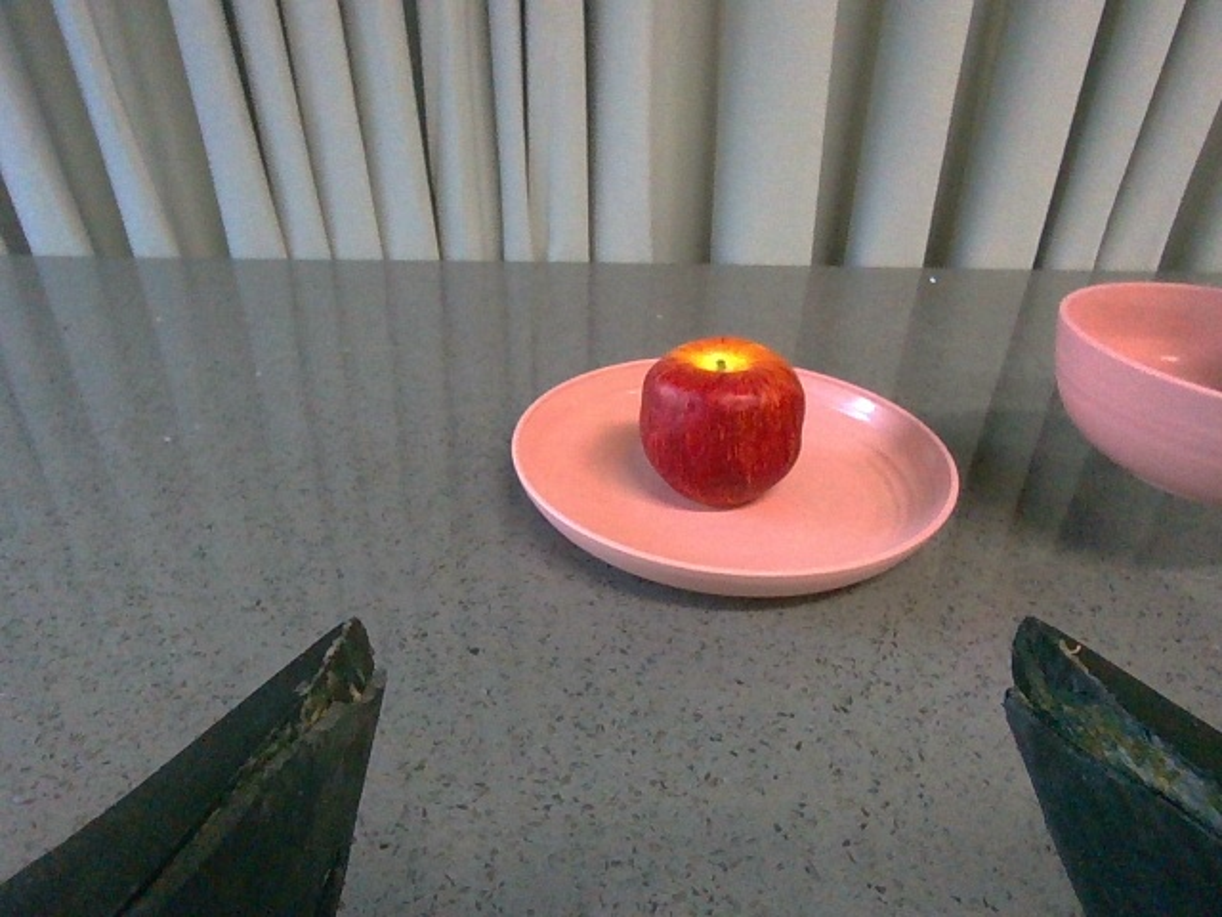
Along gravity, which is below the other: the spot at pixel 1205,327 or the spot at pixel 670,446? The spot at pixel 670,446
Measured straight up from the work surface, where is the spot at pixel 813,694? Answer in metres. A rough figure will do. 0.00m
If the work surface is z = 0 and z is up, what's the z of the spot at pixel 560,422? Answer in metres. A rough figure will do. 0.02m
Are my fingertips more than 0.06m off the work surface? Yes
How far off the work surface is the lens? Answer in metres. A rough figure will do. 0.18m
